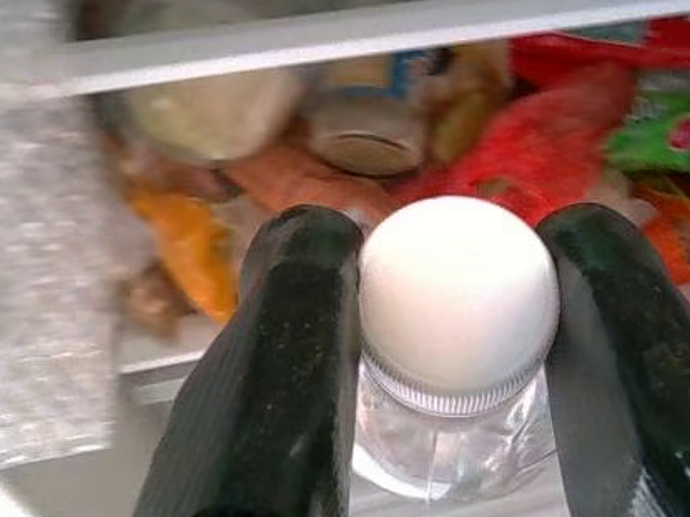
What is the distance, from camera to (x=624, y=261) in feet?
0.256

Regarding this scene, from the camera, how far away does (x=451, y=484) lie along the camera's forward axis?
0.114 meters

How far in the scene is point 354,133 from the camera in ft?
1.481

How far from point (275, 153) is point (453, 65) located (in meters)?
0.137

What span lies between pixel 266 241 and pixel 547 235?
0.126 ft

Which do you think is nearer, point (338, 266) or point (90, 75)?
point (338, 266)

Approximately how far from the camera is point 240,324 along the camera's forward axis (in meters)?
0.072

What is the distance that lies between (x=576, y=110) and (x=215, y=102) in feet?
0.768

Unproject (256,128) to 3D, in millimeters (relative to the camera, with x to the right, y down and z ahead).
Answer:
(-59, -88, 453)

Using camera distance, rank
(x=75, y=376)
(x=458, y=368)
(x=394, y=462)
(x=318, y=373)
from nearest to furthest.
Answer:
(x=318, y=373) → (x=458, y=368) → (x=394, y=462) → (x=75, y=376)

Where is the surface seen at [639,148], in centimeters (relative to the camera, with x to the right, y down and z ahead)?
(18.7, -7.0, 41.0)

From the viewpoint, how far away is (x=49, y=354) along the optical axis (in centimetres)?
25.8

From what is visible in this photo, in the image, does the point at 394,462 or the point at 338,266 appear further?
the point at 394,462

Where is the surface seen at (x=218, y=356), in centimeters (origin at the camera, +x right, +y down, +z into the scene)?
(-1.2, 0.9, 6.8)

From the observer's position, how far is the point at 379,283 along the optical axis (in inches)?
3.48

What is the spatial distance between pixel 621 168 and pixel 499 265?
38.2cm

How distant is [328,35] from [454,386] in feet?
0.859

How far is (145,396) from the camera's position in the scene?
0.479m

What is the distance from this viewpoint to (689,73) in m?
0.406

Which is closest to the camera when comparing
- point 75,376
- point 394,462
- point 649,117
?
point 394,462

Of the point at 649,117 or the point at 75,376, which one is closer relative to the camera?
the point at 75,376

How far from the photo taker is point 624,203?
1.419ft
